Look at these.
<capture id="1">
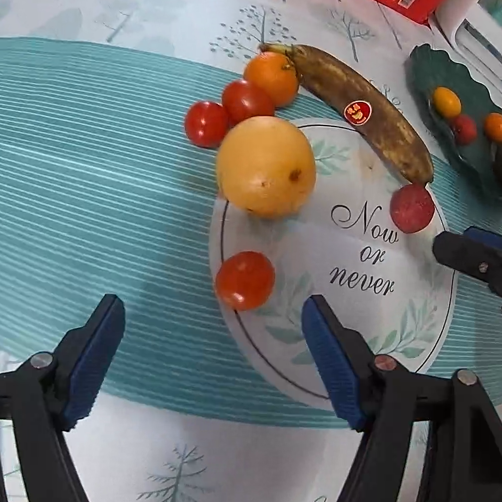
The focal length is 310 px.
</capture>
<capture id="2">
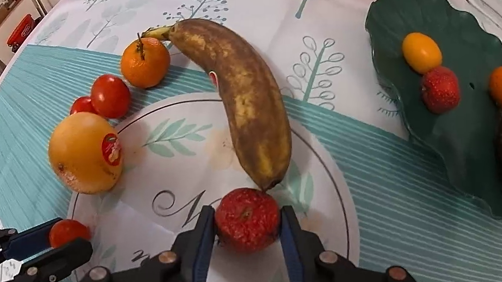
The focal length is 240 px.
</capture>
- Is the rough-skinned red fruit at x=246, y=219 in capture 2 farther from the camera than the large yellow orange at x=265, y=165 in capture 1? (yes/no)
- no
